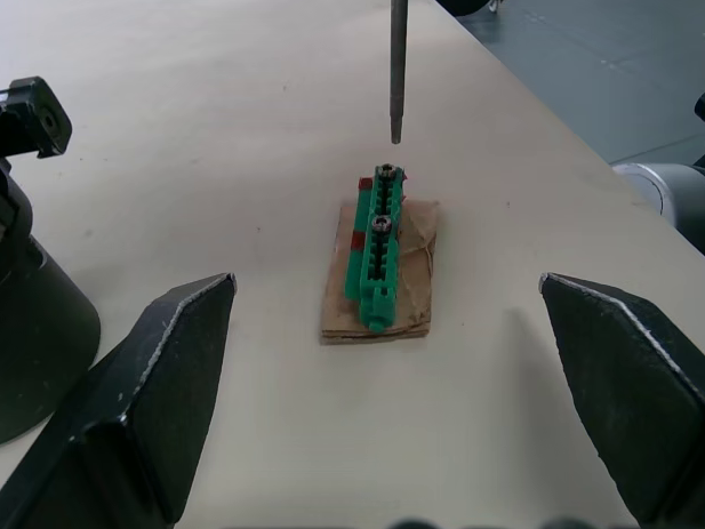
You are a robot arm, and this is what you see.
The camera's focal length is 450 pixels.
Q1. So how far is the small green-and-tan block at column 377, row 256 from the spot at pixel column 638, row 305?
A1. 6.0 centimeters

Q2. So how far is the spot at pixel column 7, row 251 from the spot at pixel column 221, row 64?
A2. 16.7 centimeters

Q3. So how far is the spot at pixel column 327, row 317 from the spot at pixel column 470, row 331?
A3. 3.6 centimeters

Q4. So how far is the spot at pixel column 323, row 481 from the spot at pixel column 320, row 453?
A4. 0.6 centimeters

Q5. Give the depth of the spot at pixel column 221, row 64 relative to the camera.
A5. 22.2 centimeters

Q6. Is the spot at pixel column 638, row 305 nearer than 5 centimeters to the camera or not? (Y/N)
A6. N

